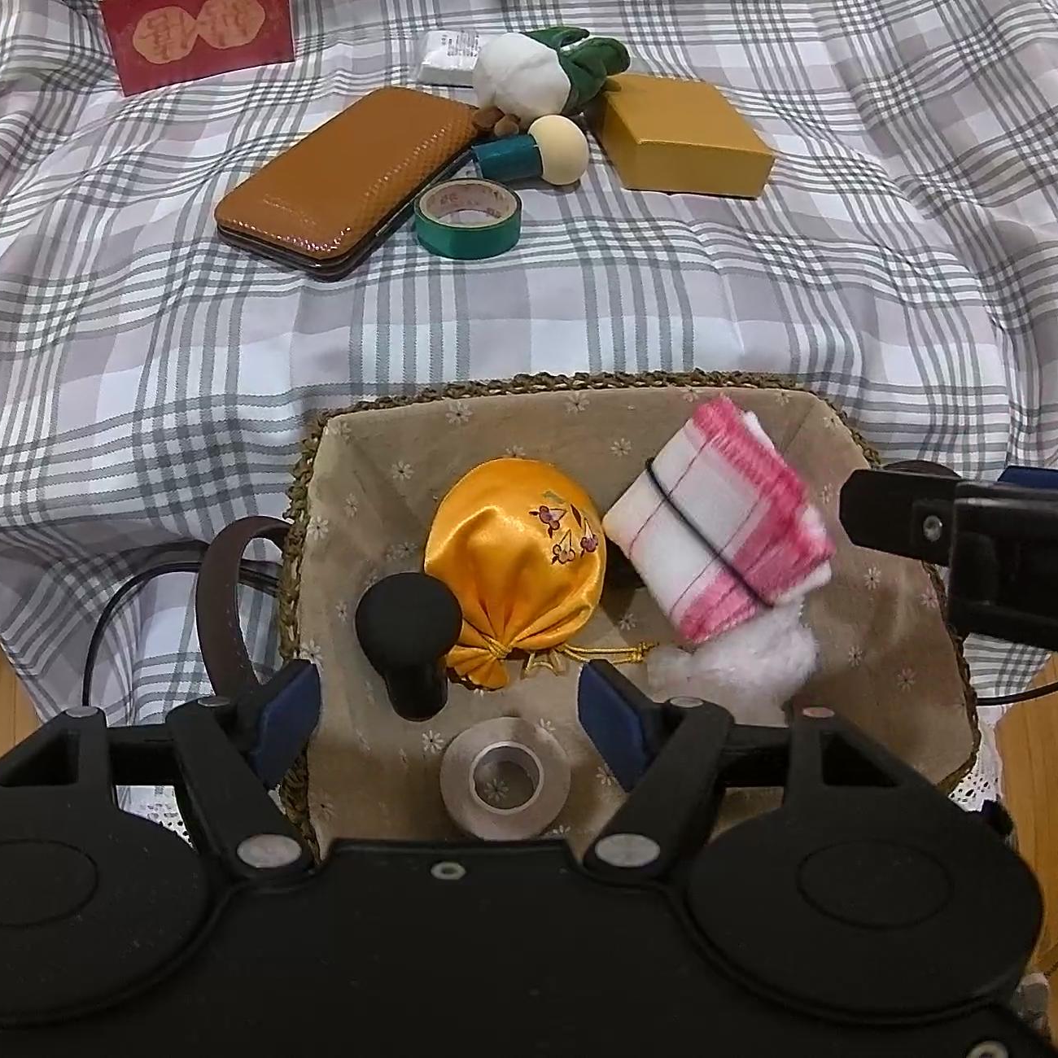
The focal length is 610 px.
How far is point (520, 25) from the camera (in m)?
0.353
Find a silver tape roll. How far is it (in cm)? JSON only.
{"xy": [504, 776], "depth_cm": 21.7}
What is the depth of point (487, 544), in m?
0.220
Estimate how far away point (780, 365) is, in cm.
23.2
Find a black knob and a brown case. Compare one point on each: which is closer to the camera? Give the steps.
Black knob: at (409, 631), depth ≈ 21.1 cm
Brown case: at (347, 179), depth ≈ 24.6 cm
Depths: 21.1 < 24.6
Closer to the camera: black knob
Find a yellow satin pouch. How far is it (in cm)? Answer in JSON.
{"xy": [515, 554], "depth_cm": 21.9}
